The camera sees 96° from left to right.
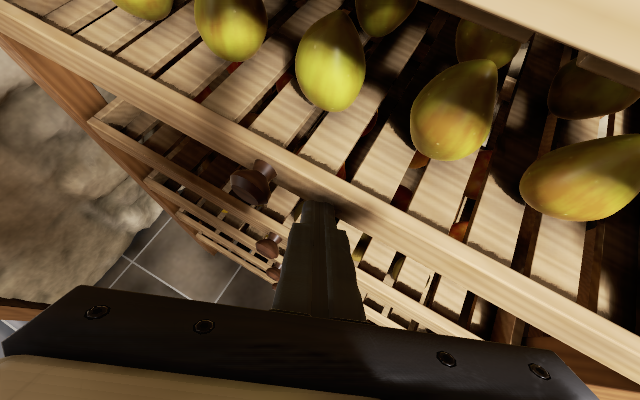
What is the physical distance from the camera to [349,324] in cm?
7.6

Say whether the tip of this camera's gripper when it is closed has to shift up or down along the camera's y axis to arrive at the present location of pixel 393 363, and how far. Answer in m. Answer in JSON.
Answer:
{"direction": "down", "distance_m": 0.025}

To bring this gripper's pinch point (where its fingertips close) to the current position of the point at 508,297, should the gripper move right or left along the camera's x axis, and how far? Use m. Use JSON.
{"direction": "right", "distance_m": 0.122}

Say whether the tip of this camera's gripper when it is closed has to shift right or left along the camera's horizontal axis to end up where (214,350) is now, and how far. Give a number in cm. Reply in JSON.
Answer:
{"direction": "left", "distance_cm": 2.0}

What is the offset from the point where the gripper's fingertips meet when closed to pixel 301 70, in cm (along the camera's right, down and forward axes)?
(-1.2, -11.1, 1.1)

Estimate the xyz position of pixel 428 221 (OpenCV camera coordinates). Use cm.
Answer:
(8.5, 1.7, 22.4)

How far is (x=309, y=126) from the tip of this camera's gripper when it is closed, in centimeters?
27.9

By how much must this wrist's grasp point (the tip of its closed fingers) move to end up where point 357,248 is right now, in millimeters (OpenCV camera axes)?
(65, 69, 274)

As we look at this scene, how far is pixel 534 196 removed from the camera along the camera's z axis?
21.0 cm

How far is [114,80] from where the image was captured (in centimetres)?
22.2

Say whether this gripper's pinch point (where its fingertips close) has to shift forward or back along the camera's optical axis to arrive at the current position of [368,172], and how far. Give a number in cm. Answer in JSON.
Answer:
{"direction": "forward", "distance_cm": 3.1}

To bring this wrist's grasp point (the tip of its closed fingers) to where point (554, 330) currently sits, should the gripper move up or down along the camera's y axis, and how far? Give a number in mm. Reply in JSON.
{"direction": "down", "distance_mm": 72}

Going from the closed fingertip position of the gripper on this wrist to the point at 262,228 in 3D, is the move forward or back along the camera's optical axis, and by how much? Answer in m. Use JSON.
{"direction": "forward", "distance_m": 0.150}

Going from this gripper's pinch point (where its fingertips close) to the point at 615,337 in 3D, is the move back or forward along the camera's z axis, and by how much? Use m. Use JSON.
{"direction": "back", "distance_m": 0.045}

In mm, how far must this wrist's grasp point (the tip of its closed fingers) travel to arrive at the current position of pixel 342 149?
71

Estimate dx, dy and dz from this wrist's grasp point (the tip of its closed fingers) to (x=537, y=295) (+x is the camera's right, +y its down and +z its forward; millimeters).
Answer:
(131, 44, -39)

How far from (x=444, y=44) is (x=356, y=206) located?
0.819ft

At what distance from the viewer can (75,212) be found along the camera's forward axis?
30.29 inches

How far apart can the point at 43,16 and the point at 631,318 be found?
565mm
